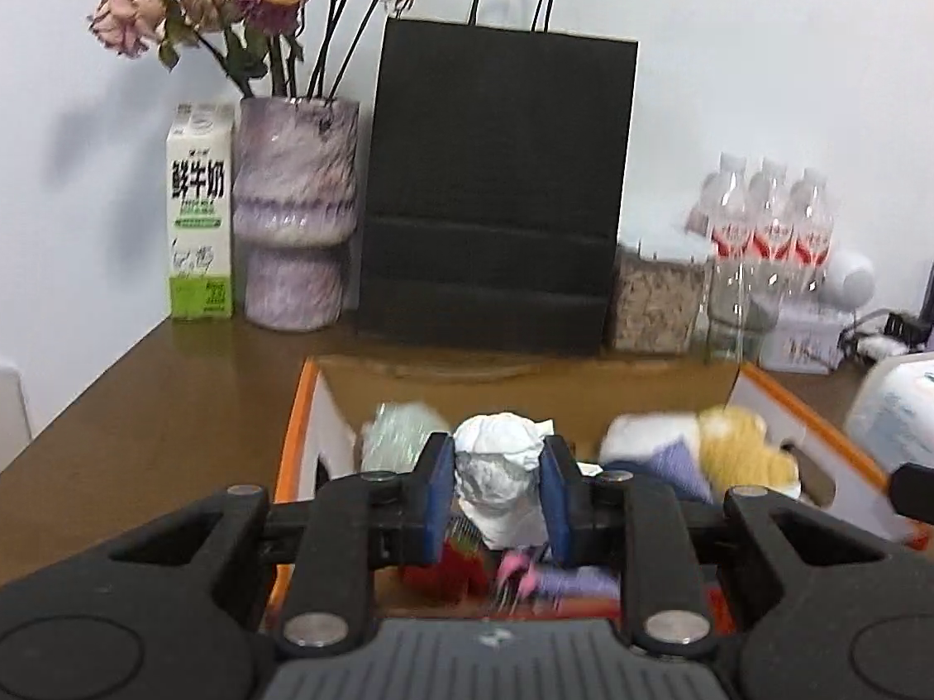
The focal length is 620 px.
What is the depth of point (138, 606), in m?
0.06
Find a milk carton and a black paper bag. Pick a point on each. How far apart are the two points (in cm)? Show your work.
Milk carton: pixel (200, 216), depth ≈ 60.7 cm
Black paper bag: pixel (496, 191), depth ≈ 61.0 cm
Offset across the image ≈ 31.9 cm
Depth offset = 61.0 - 60.7 = 0.3 cm
Total distance = √(offset across the image² + depth offset²) = √(31.9² + 0.3²) = 31.9 cm
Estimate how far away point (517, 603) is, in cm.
22.7
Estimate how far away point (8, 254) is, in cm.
69.5
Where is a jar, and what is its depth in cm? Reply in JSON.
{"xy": [657, 298], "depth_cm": 65.2}
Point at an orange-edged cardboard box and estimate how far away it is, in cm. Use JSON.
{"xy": [306, 414], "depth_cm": 33.3}
